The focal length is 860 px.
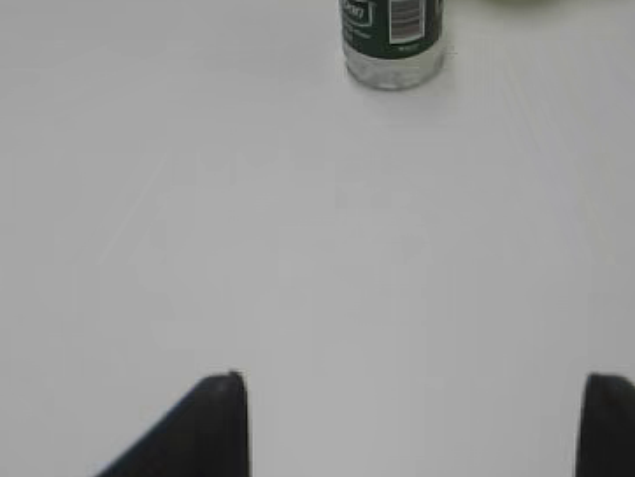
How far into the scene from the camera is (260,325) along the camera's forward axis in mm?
405

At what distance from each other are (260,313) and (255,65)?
17.5cm

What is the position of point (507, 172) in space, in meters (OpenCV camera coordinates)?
(0.101, -0.035, 0.449)

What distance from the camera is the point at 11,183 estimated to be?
472 mm

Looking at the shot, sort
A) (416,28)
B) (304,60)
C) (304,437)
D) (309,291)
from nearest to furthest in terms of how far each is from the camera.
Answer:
(304,437)
(309,291)
(416,28)
(304,60)

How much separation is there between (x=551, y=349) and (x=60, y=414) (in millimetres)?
216

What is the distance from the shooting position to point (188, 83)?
0.511 metres

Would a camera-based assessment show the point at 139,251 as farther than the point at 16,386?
Yes

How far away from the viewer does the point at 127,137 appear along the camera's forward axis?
487mm

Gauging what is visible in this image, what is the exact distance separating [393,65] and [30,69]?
0.218 m

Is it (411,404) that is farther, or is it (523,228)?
(523,228)

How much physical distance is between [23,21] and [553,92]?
33.0 centimetres

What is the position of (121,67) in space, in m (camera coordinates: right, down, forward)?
(-0.116, -0.102, 0.524)

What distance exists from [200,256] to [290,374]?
8.1 centimetres

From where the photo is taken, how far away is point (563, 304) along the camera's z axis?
0.396 m

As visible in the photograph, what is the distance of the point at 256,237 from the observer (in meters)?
0.436

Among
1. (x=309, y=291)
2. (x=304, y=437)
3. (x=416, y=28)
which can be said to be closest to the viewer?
(x=304, y=437)

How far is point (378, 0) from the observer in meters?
0.441

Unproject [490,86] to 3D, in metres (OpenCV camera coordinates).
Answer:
(0.100, -0.088, 0.489)

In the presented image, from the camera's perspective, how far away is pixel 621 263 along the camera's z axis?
0.407m

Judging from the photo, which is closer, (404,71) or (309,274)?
(309,274)

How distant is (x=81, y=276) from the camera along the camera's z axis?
0.431m

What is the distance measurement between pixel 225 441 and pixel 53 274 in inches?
13.61
